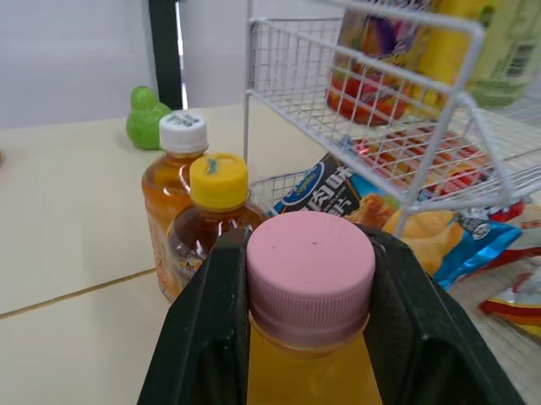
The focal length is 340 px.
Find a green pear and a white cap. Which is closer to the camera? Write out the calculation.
Green pear: at (147, 111), depth ≈ 46.9 cm
White cap: at (183, 130), depth ≈ 20.2 cm
Compare the depths: 20.2 < 46.9
Closer: white cap
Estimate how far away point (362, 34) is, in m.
0.202
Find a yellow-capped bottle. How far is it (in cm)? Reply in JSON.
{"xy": [222, 208], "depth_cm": 16.8}
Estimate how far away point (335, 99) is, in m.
0.236
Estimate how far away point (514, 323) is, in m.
0.278
